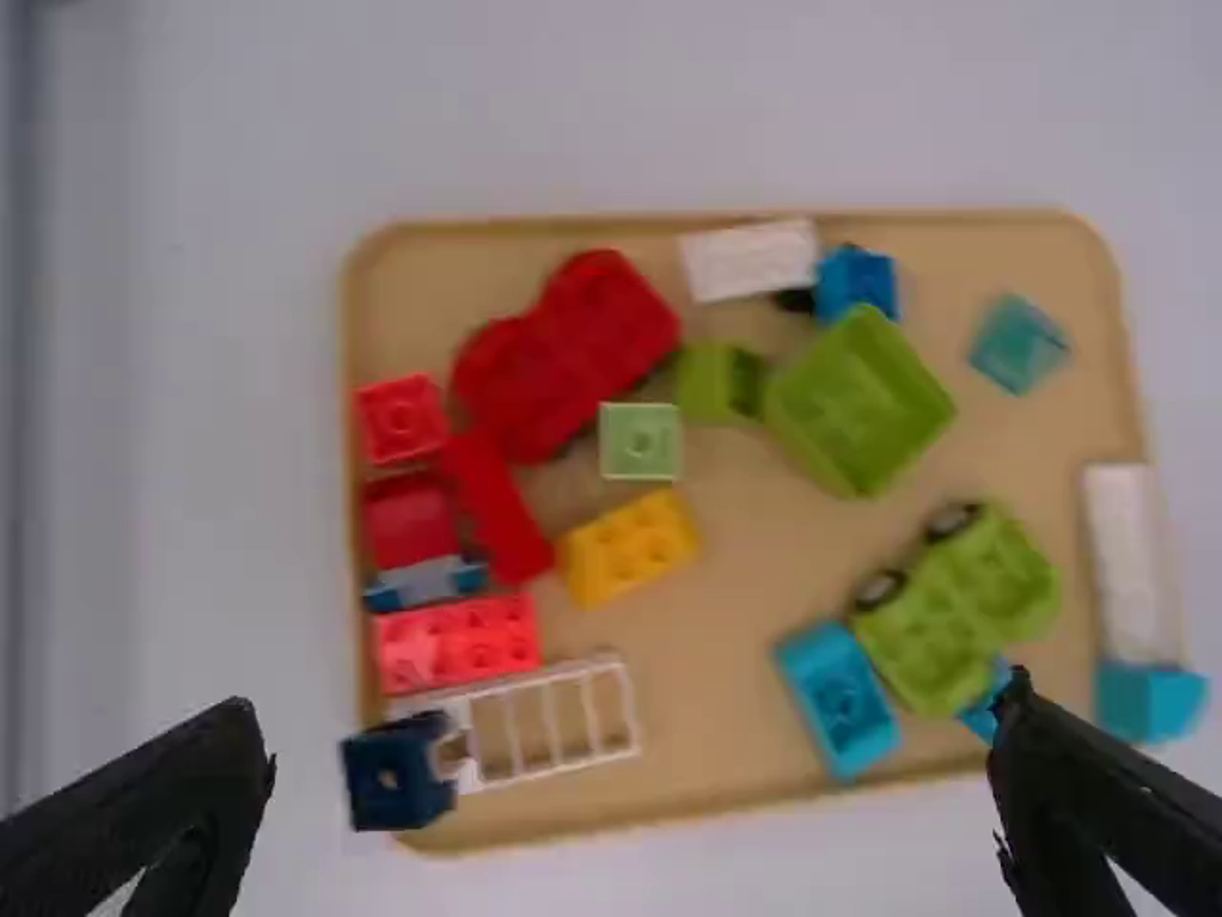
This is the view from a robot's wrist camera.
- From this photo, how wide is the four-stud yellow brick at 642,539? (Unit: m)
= 0.033
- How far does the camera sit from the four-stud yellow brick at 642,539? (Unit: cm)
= 31.0
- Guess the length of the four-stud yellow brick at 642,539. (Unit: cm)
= 5.9
